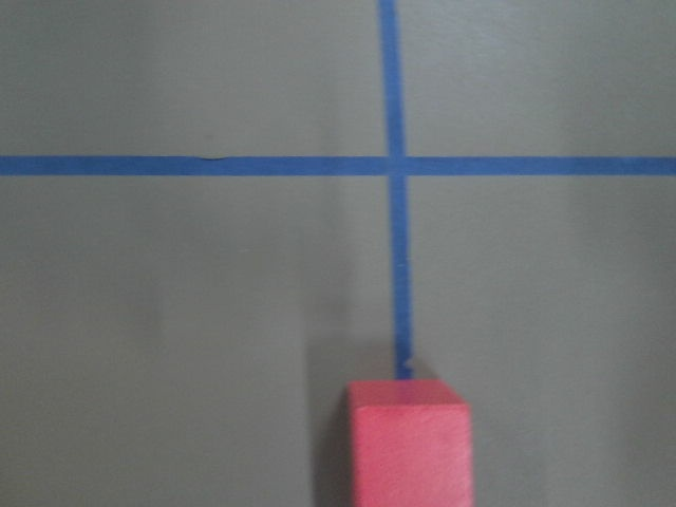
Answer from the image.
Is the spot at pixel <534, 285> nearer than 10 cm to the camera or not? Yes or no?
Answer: No
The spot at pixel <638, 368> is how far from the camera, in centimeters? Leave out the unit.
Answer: 26.1
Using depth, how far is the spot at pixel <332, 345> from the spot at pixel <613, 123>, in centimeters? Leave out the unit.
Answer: 19.0
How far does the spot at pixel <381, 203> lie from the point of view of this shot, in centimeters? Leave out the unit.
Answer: 25.6
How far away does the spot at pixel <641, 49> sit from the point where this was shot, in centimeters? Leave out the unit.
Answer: 26.2
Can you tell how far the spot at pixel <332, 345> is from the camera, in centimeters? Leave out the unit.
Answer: 25.4
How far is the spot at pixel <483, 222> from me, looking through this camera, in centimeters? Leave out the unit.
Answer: 25.8
